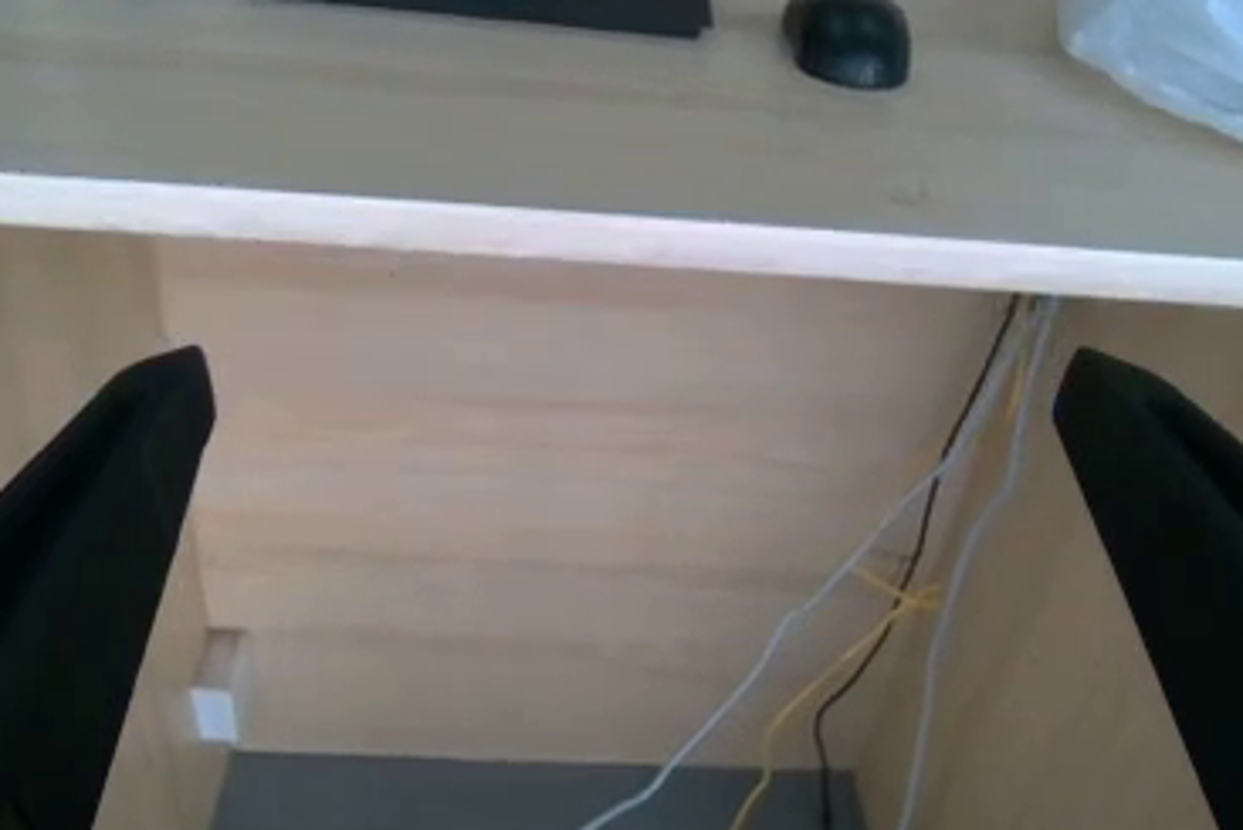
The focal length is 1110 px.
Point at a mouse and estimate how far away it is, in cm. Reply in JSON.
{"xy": [845, 28], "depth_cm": 46.7}
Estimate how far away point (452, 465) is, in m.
0.976
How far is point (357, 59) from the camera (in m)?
0.446
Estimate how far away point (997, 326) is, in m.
0.885
